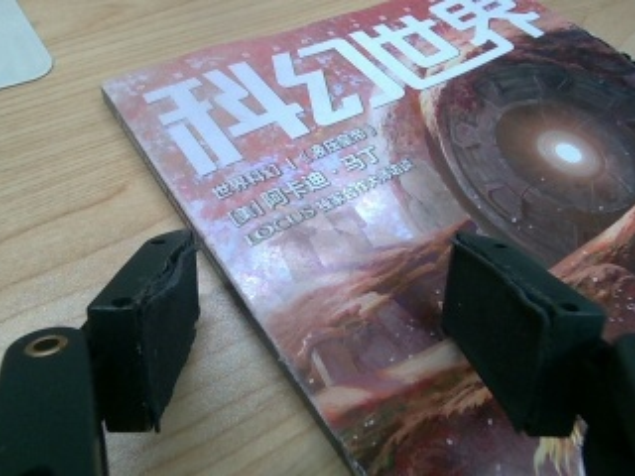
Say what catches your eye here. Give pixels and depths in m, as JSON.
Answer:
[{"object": "magazine", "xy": [413, 197], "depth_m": 0.131}]

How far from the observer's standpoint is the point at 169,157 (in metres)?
0.12

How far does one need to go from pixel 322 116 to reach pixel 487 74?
0.07 m

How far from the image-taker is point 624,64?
0.599 feet

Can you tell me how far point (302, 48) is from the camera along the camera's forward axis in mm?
165

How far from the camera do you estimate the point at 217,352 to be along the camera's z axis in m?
0.10

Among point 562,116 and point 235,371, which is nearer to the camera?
point 235,371

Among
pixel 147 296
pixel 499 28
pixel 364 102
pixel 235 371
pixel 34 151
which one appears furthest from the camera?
pixel 499 28

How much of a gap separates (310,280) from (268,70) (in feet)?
0.28

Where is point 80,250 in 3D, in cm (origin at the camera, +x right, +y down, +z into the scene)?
(-6.2, 0.3, 10.7)

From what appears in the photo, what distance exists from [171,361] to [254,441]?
30mm

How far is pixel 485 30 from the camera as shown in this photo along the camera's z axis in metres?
0.19

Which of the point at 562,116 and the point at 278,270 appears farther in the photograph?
the point at 562,116

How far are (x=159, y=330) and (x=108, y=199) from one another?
2.55 inches

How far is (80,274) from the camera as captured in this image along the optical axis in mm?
104

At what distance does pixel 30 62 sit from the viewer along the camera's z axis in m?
0.14

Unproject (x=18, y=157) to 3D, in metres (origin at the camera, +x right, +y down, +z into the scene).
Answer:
(-0.089, -0.024, 0.120)

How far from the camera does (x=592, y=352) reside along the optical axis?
0.07 m
